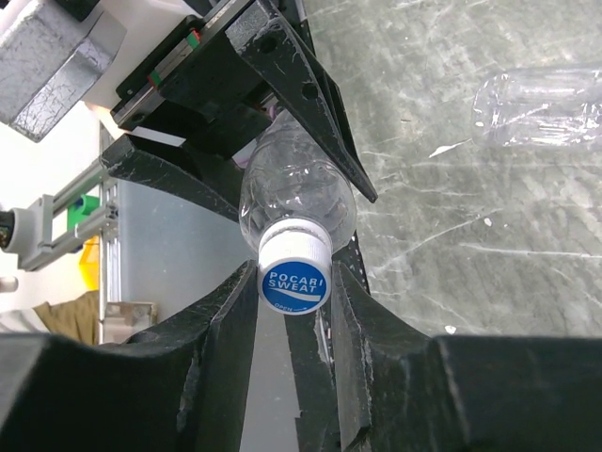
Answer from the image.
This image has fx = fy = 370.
- Guess how far the white cap is from the lens. Measure in cm. Just the number.
= 13.7
- Determine the distance from the blue label at [293, 286] to the white cap at [295, 245]. Measure in cm. Just the number.
= 1.5
- How wide do my fingers need to spread to hold the white cap in cm? Just the number.
= 2.6
- What's your best estimate of how long the white cap is in cm? Just the number.
= 3.8
